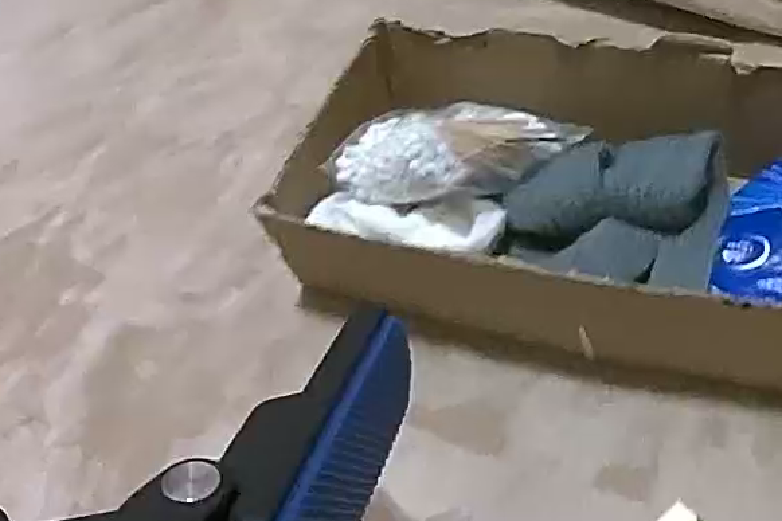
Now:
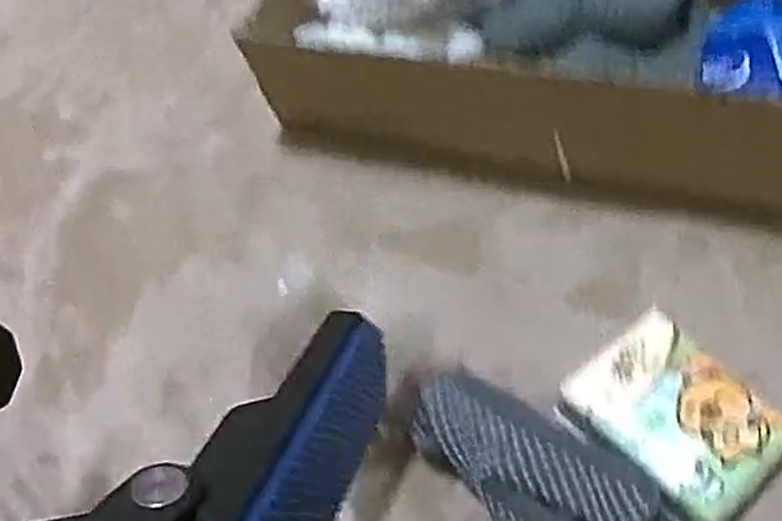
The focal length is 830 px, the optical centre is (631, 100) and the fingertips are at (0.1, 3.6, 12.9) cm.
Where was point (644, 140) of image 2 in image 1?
[666, 334]
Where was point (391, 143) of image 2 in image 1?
[414, 316]
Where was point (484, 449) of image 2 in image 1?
out of view
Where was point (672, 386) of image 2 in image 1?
out of view
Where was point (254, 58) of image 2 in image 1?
[274, 230]
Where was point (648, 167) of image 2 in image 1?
[669, 355]
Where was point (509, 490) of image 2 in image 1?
out of view
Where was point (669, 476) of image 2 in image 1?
out of view
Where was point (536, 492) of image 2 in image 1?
out of view
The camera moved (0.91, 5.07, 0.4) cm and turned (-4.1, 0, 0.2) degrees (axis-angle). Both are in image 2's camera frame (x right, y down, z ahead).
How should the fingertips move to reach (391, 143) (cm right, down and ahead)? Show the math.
Same point in image 1: (414, 316)
Lens distortion: too large to triangulate
Depth by eye ≈ 34.3 cm
Right of the camera ≈ -10.2 cm
Down from the camera ≈ 1.8 cm
From the fingertips = (right, down, depth) − fingertips = (-10.2, 1.8, 34.3) − (0.1, 3.6, 12.9) = (-10.3, -1.8, 21.4) cm
Between the fingers? no
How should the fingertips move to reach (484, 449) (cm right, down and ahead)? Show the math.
Same point in image 1: out of view, so can't triangulate
Depth by eye ≈ 23.3 cm
Right of the camera ≈ -4.5 cm
Down from the camera ≈ 10.6 cm
From the fingertips = (right, down, depth) − fingertips = (-4.5, 10.6, 23.3) − (0.1, 3.6, 12.9) = (-4.6, 7.0, 10.4) cm
Between the fingers? no
